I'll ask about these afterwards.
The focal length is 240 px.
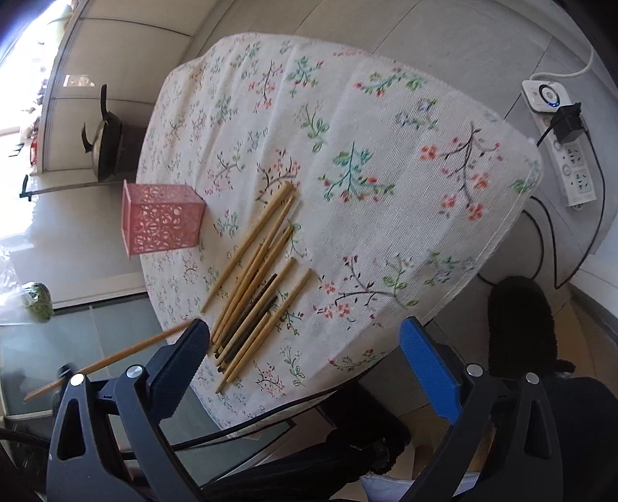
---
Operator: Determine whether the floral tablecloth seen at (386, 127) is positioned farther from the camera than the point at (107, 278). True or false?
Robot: false
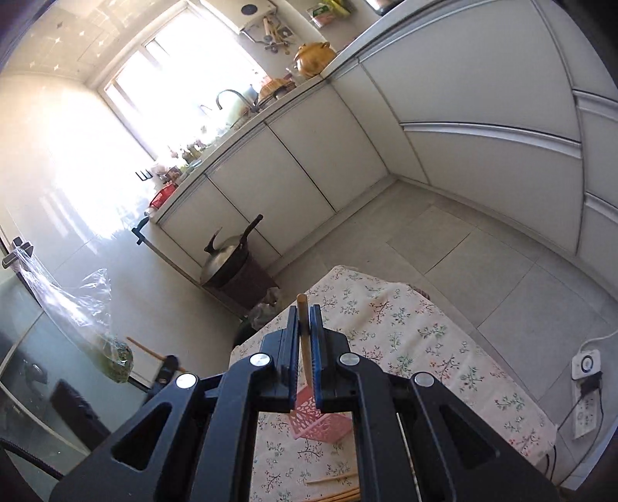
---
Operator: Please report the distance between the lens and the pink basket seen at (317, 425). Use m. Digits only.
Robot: 0.279
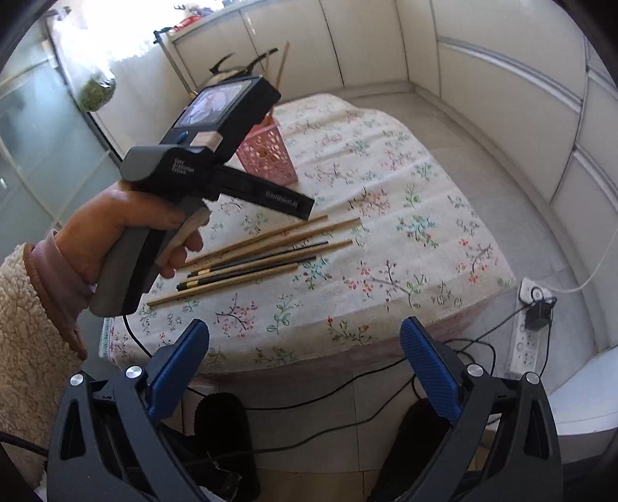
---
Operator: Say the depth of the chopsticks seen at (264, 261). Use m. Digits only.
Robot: 0.284
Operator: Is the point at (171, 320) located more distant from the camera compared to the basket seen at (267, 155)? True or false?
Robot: false
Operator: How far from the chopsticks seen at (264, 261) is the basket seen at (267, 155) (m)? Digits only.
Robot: 0.157
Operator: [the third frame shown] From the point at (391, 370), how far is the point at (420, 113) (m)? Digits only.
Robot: 1.139
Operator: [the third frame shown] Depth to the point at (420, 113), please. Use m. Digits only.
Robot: 0.923
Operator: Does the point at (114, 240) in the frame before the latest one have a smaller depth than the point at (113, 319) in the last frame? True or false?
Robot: false
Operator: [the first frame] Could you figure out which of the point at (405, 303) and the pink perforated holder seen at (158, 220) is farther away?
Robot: pink perforated holder seen at (158, 220)
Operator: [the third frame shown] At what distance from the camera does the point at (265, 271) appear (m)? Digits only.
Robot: 0.276
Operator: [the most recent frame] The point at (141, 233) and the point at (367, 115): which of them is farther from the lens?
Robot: point at (367, 115)
